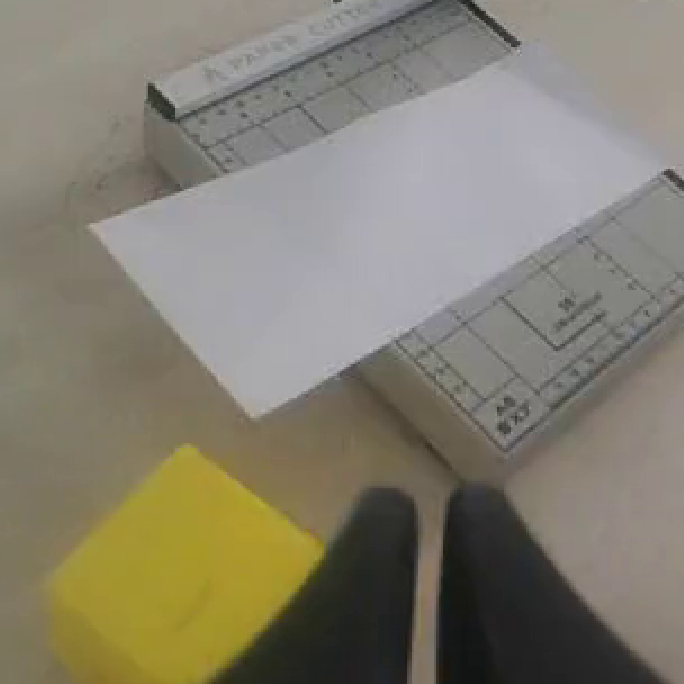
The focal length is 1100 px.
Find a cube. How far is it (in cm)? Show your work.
Location: (169, 579)
Endpoints: (81, 683), (255, 495)
Apparent size = sqrt((255 - 81)^2 + (683 - 495)^2) = 256 px
Actual size ≈ 8.5 cm
Distance = focal length * actual size / apparent size = 1100 * 8.5 / 256 = 36.5 cm
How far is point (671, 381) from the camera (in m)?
0.507
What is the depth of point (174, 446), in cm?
43.5
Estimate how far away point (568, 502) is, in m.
0.457
